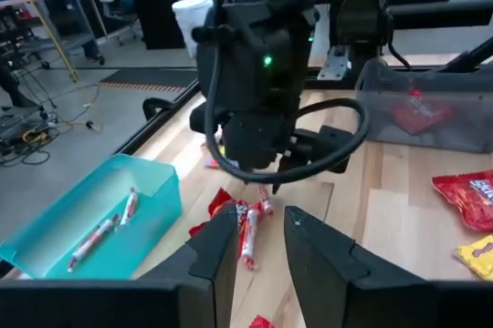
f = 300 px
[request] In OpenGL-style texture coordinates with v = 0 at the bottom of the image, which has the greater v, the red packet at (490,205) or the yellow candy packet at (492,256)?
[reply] the red packet
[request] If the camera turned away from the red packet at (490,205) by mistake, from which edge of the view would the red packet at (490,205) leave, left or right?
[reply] right
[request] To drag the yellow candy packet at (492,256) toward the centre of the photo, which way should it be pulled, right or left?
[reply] left
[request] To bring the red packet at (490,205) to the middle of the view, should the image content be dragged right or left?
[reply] left
